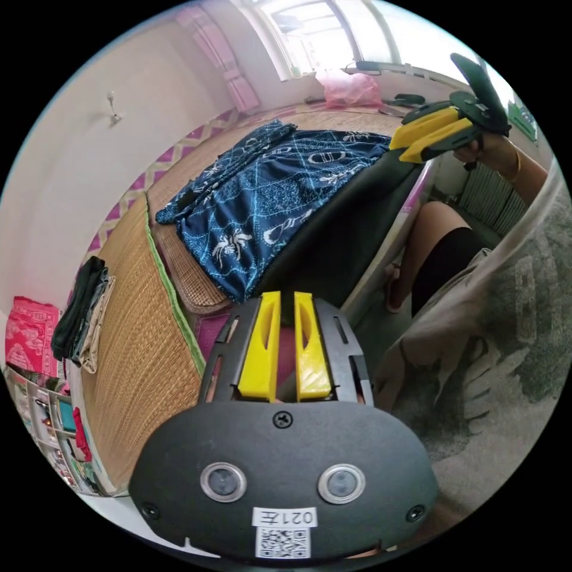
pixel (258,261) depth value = 0.25 metres
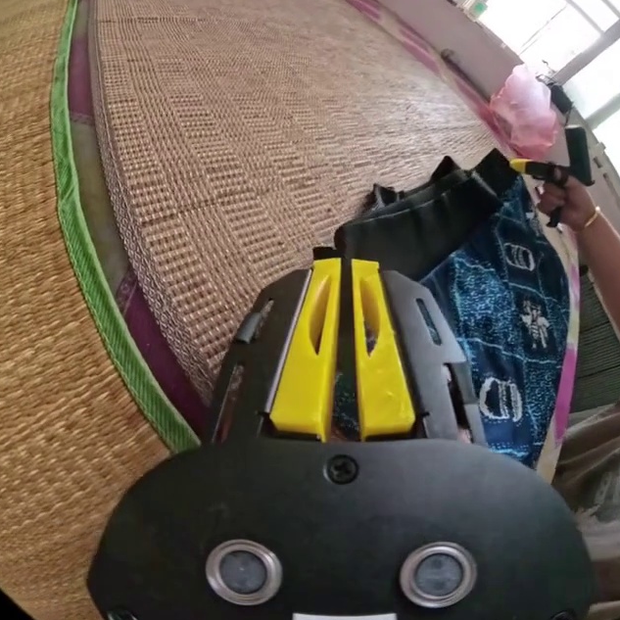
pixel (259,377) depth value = 0.08 metres
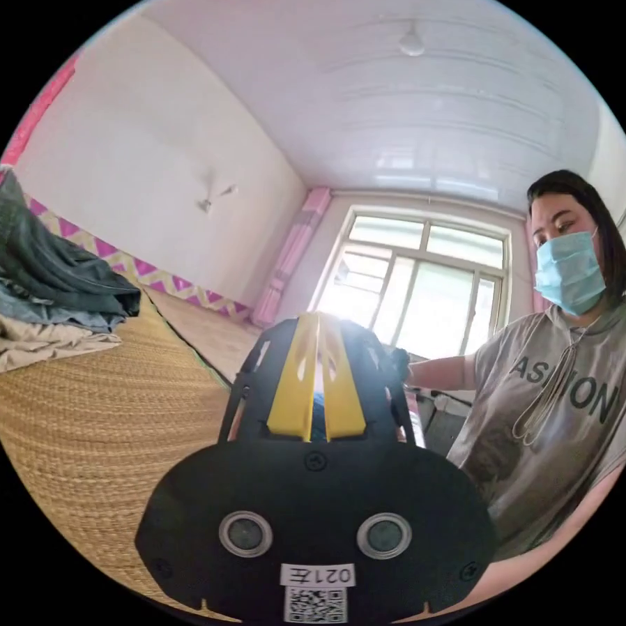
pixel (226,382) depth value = 0.61 metres
